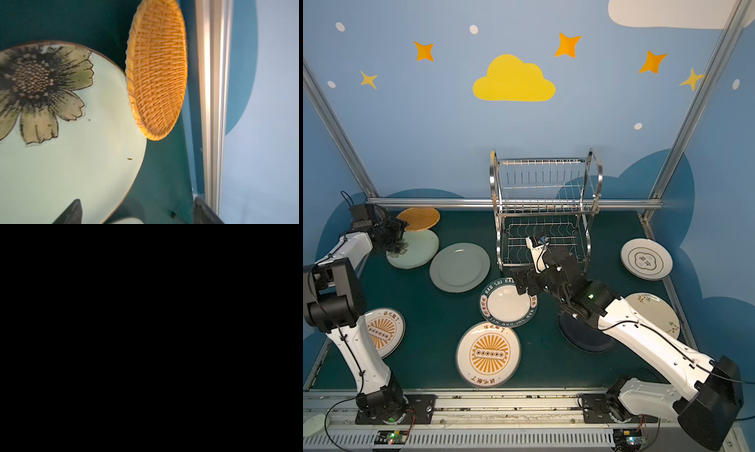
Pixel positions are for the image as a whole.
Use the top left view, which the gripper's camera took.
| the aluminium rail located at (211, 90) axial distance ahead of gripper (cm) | 13.8 |
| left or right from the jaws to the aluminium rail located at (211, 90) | right |
